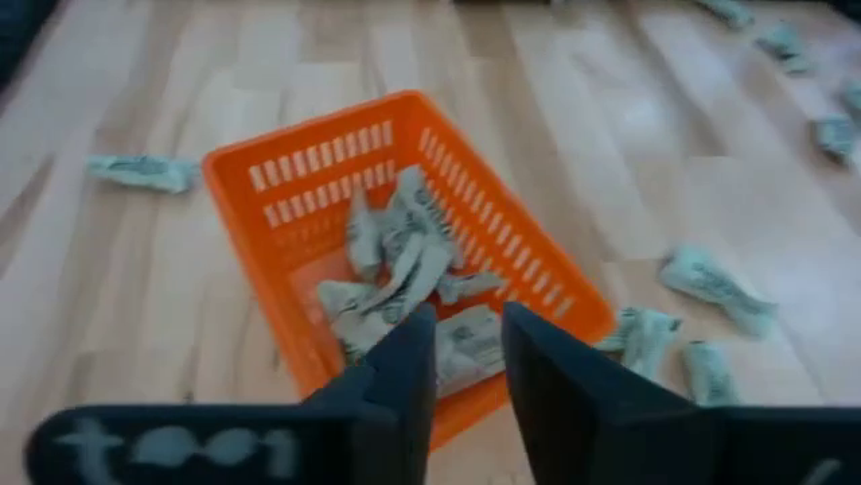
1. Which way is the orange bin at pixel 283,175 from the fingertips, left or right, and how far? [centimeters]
left: 8.4 cm
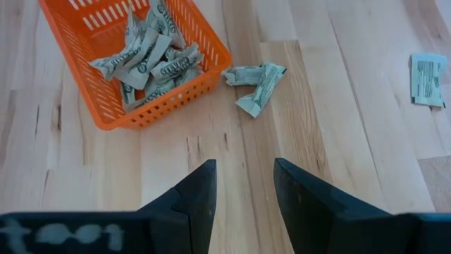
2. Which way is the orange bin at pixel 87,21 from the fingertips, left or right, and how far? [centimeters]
left: 15.6 cm
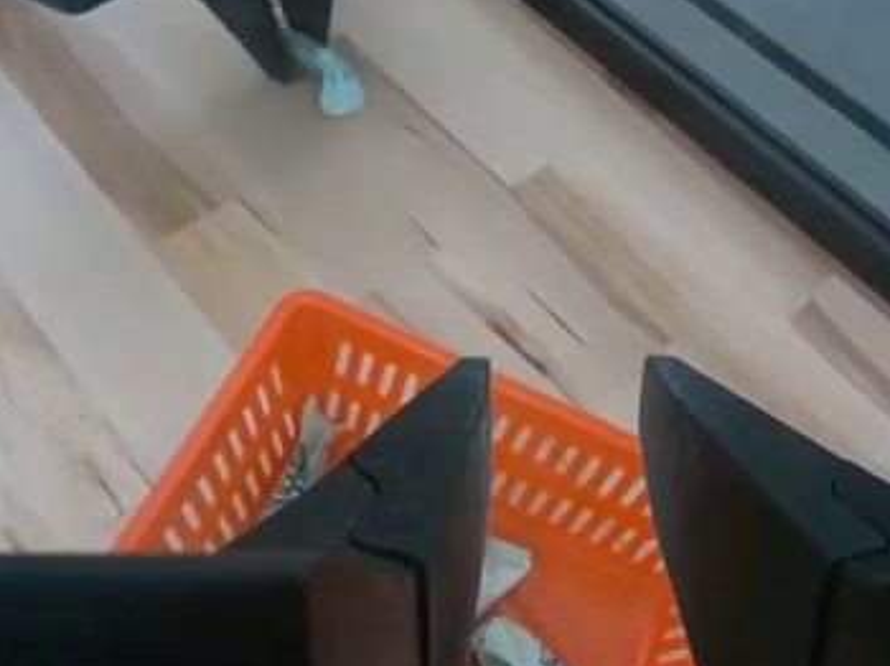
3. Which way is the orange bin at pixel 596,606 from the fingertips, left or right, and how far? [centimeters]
right: 2.2 cm
